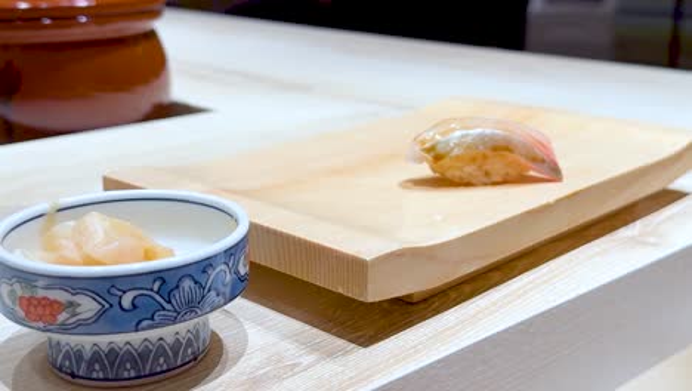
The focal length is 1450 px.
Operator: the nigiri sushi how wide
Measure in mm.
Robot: 27
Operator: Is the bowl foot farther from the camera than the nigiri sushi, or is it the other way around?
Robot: nigiri sushi
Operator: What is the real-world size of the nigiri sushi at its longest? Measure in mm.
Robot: 61
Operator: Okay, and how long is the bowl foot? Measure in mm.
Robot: 53
